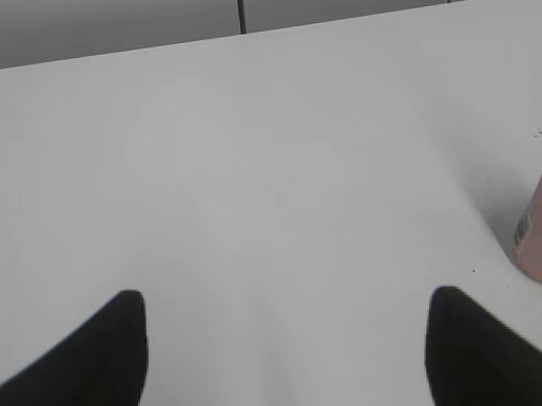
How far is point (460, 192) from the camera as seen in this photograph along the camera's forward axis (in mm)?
336

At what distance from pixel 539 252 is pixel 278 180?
0.16 metres

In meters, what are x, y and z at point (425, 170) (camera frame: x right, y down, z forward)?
(0.105, -0.022, 0.352)

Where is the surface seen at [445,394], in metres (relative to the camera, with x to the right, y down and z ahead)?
(0.033, 0.036, 0.100)

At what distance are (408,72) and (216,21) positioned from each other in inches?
8.92

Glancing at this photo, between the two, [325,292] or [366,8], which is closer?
[325,292]

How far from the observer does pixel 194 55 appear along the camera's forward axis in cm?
47.3

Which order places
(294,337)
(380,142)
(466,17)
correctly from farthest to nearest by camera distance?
(466,17) > (380,142) > (294,337)

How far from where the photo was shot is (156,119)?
0.41 meters

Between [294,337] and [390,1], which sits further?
[390,1]

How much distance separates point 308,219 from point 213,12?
1.028ft

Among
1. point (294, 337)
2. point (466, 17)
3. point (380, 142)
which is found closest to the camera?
point (294, 337)

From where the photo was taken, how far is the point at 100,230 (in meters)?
0.33

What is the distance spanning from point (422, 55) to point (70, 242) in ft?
1.06

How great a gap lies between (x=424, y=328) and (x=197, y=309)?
121 millimetres

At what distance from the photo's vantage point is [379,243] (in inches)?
12.28

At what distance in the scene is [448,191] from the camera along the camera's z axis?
338mm

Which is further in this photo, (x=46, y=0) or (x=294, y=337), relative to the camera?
(x=46, y=0)

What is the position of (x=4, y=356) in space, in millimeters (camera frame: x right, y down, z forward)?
(-137, 79, 276)

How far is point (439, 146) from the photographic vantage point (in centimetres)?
36.8

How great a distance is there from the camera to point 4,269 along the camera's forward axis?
0.32 m

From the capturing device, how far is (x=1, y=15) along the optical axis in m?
0.50

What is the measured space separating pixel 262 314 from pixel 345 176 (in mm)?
118
